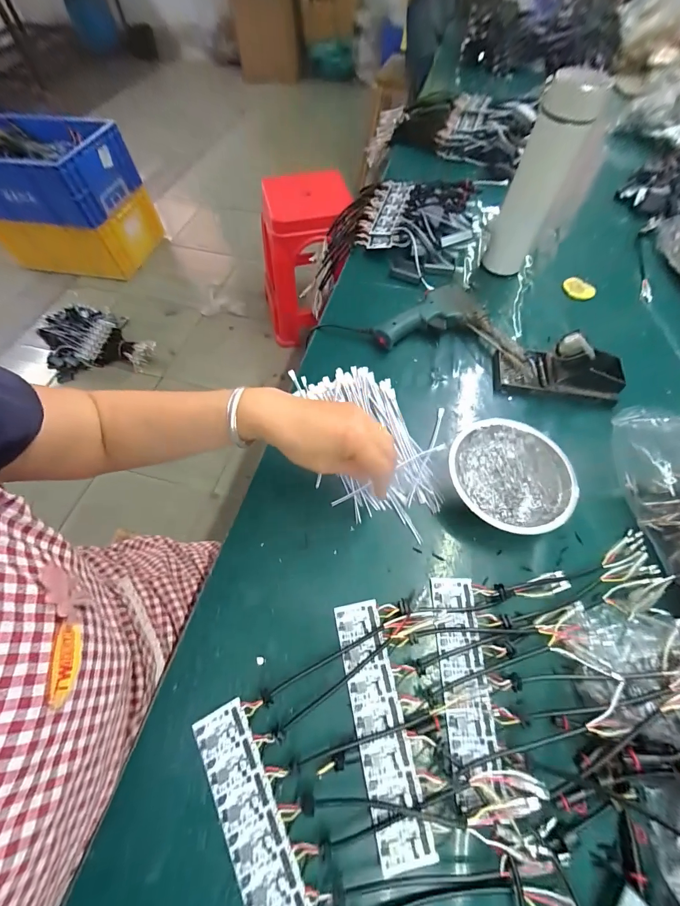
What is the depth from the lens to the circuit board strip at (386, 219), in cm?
60.0
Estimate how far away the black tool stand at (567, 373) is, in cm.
44.4
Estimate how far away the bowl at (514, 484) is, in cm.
38.1
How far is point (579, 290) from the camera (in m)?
0.557
